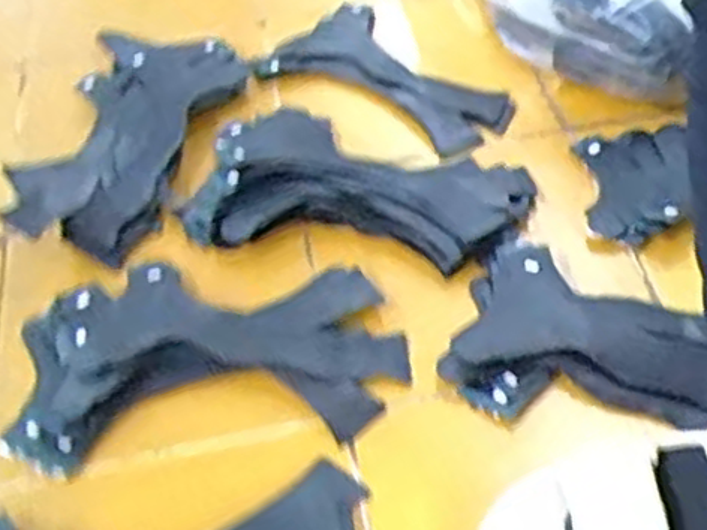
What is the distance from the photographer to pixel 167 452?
52.3cm

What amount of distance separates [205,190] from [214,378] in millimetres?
146

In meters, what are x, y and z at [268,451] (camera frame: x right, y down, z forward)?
(-0.047, 0.104, 0.522)

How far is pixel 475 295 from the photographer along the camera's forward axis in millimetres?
572

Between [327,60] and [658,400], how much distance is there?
381mm

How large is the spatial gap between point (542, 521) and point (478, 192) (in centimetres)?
24.6

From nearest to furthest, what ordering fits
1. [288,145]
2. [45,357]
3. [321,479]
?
[321,479] → [45,357] → [288,145]

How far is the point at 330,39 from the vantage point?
2.468ft

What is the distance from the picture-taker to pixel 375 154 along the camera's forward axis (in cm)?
66.4

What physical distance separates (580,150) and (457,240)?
4.84 inches

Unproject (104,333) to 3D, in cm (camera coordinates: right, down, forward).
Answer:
(-14.6, 4.0, 55.2)

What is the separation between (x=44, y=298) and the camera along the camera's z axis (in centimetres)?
59.7

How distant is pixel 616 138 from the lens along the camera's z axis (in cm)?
65.1

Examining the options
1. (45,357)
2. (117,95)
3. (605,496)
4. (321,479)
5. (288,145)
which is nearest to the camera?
(605,496)

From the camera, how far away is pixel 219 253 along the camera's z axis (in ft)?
1.997

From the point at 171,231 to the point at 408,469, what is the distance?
23.6 centimetres

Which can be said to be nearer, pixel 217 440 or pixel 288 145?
pixel 217 440

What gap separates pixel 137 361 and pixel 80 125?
1.174 ft

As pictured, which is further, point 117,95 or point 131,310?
point 117,95

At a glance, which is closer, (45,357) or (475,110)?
(45,357)

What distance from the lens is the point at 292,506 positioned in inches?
18.95

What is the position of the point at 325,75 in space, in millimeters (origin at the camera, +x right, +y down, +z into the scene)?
(-21, -148, 726)

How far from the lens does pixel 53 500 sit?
51.1cm
